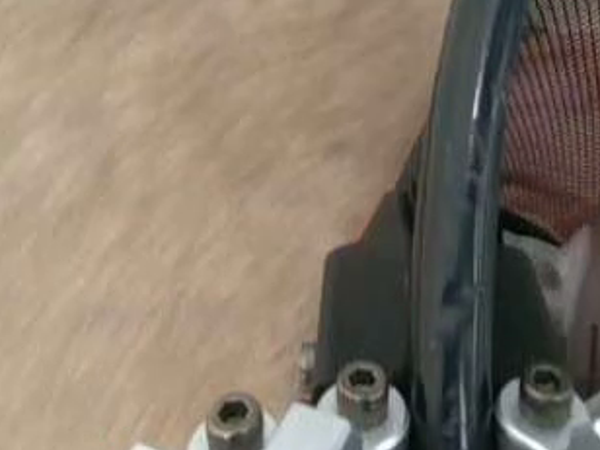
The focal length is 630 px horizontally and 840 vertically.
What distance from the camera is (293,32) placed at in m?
0.383

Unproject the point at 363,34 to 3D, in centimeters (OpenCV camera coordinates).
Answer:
(4.0, -8.8, 38.7)

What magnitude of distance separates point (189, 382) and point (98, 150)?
10.9cm

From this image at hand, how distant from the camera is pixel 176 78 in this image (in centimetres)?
37.0

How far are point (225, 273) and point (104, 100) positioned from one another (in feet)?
0.330

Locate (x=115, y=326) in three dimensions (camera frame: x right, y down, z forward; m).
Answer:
(-0.095, 0.040, 0.341)

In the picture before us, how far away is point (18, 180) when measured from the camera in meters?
0.354

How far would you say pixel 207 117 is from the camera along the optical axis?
36.7 cm

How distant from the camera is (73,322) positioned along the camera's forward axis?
0.340 m

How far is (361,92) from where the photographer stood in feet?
1.240

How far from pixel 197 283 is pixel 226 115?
7.5cm

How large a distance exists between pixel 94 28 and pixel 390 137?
176 millimetres

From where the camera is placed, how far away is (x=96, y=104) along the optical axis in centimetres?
36.5

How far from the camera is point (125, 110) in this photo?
0.365m

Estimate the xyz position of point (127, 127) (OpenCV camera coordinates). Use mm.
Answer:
(-94, -41, 363)

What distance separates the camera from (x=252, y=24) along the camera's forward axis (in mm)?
382

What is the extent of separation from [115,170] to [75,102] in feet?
0.123
